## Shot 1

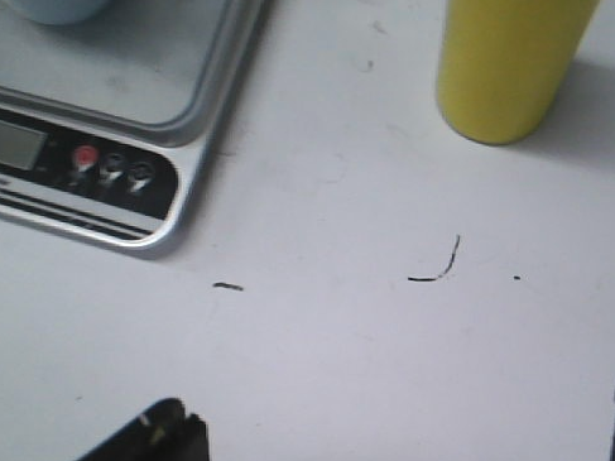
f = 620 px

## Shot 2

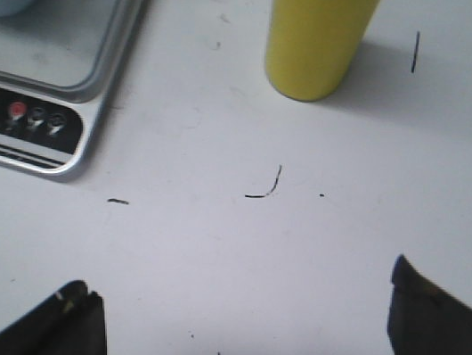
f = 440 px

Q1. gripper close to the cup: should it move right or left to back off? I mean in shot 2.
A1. left

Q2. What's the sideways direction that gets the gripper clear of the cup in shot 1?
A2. left

